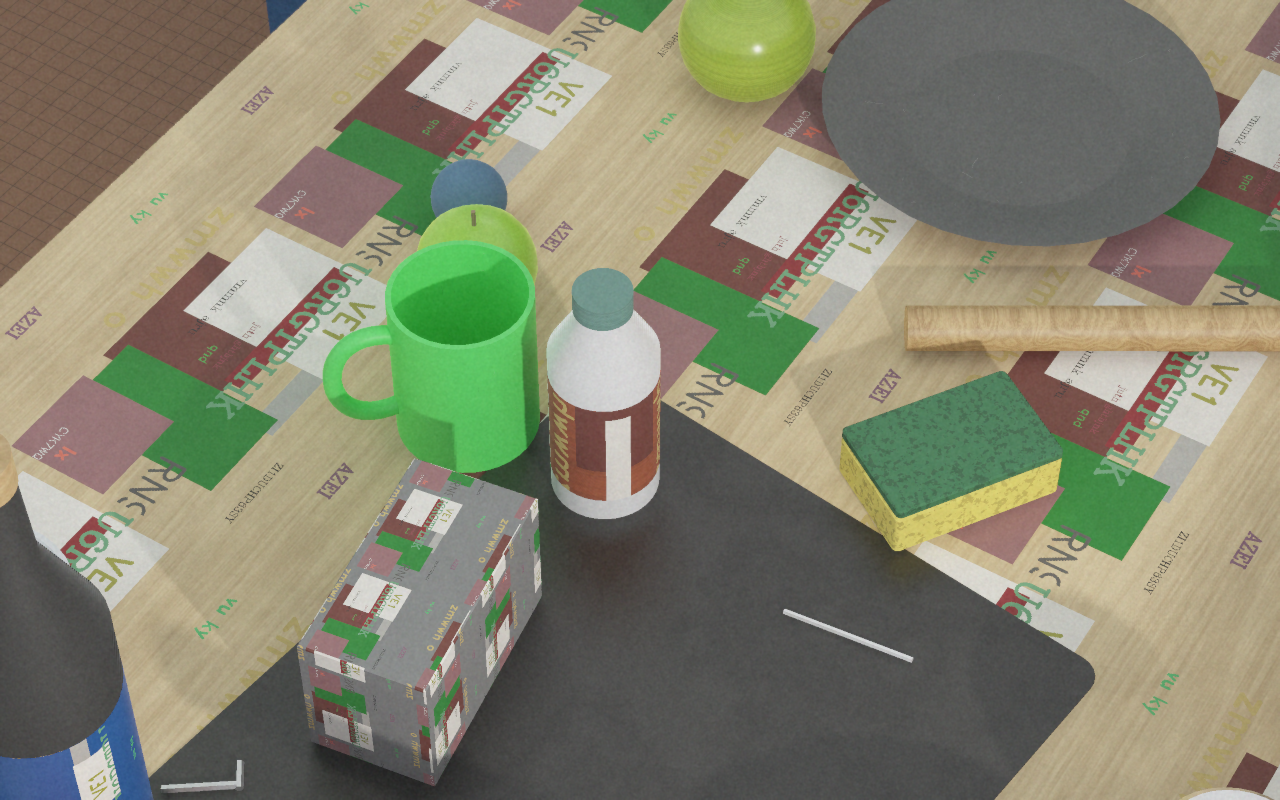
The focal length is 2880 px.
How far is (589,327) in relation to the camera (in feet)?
4.58

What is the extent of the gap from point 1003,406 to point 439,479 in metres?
0.30

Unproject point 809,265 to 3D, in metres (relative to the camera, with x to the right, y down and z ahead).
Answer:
(0.094, -0.075, 1.604)

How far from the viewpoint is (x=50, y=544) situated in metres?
1.44

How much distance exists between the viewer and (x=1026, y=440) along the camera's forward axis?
147.4cm

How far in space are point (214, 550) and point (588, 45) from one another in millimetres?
427

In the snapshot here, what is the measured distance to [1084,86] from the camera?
1.69 meters

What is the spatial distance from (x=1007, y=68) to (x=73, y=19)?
5.426 ft

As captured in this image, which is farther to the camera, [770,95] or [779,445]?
[770,95]

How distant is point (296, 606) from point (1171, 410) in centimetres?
47.4

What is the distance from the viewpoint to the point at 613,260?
1.61 m

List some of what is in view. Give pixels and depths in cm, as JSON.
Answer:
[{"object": "bottle", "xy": [604, 400], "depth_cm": 141.4}, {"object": "mug", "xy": [454, 384], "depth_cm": 145.2}]

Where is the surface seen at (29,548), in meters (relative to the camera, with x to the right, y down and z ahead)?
(-0.244, 0.059, 1.153)

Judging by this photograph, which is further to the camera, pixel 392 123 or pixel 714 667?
pixel 392 123

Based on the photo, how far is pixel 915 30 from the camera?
5.619 feet

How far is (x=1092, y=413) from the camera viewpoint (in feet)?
5.03

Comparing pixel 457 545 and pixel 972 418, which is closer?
pixel 457 545

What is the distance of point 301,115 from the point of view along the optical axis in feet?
5.53
